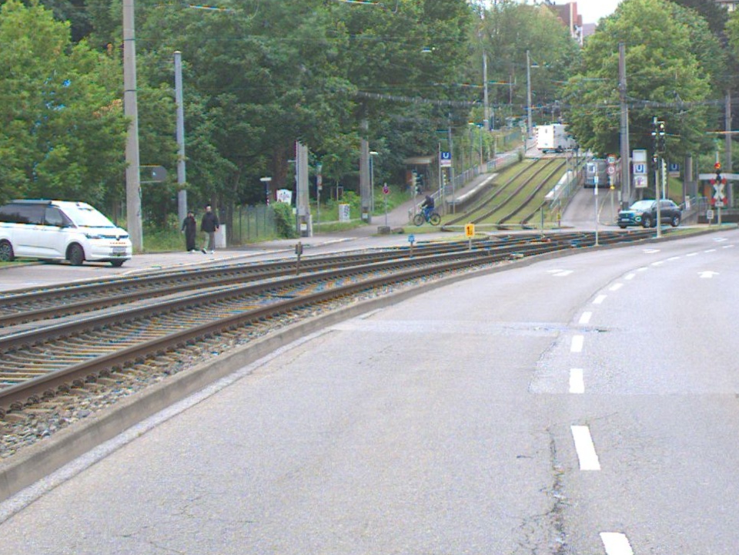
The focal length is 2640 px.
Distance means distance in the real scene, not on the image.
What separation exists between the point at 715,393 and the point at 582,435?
3844 mm

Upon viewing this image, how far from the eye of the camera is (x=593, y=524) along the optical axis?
13.0 m

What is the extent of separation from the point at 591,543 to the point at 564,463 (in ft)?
12.2

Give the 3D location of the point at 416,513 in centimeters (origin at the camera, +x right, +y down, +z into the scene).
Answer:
(23, 117, 1317)

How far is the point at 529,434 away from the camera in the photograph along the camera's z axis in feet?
58.6

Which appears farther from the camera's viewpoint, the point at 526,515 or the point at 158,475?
the point at 158,475

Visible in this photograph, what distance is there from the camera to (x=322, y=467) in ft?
50.4

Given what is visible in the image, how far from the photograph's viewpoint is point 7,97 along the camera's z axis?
7327 cm

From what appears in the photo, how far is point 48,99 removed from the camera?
74759mm

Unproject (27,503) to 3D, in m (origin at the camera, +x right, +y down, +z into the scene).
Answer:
(-1.70, 1.11, 13.14)

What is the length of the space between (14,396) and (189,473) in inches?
251

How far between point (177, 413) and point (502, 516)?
591 cm

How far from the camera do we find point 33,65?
249 feet

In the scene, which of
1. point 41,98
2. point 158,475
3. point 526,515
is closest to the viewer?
point 526,515

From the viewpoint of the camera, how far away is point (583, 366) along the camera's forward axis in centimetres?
2497

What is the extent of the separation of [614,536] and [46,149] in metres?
63.6

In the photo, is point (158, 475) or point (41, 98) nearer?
point (158, 475)

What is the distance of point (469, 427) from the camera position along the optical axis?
18186 millimetres

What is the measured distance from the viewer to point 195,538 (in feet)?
39.9

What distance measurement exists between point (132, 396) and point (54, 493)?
603 cm

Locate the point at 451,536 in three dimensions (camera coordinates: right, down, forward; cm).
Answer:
(38, 119, 1226)

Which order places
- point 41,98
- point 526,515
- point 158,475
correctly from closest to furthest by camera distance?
point 526,515
point 158,475
point 41,98
